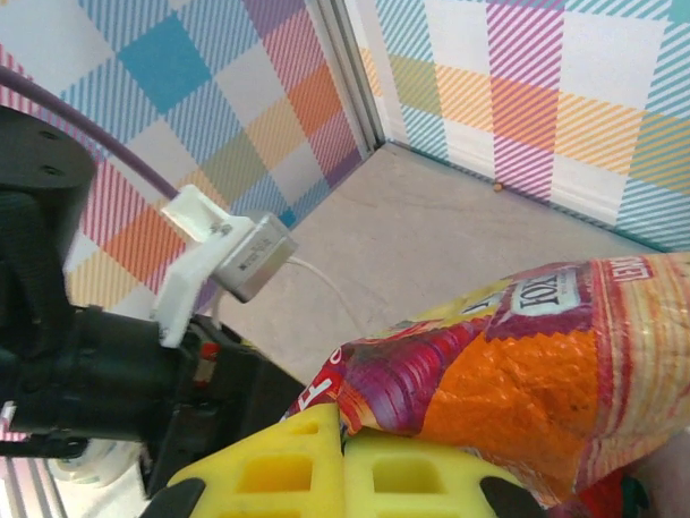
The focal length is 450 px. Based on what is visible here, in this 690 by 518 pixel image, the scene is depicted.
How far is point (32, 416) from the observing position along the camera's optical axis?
0.554ft

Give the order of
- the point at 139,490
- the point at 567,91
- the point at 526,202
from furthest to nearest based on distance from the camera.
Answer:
the point at 526,202 → the point at 139,490 → the point at 567,91

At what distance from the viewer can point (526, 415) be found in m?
0.07

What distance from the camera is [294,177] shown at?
0.77m

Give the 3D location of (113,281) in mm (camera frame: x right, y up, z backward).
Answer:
(-330, -32, -625)

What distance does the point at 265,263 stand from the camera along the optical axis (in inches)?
8.10

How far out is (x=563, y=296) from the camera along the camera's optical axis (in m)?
0.09

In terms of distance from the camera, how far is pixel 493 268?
22.68 inches

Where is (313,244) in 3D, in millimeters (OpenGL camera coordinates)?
(-50, 23, -700)

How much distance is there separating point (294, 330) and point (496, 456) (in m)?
0.55

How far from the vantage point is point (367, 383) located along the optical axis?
0.08 m

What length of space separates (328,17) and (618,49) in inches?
15.52

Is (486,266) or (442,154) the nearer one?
(486,266)

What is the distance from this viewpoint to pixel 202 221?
0.693 feet

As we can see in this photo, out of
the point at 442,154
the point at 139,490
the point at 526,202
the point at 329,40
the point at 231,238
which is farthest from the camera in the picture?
the point at 442,154

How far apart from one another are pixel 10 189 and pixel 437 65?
570 mm

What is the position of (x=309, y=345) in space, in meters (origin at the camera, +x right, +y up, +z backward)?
(-0.047, -0.115, -0.592)

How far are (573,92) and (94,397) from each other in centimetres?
51.4

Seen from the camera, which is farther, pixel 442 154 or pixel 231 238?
pixel 442 154

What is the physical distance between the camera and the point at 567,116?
0.51 m

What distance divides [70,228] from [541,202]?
60.8 centimetres

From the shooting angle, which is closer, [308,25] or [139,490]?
[139,490]

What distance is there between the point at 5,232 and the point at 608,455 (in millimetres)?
164
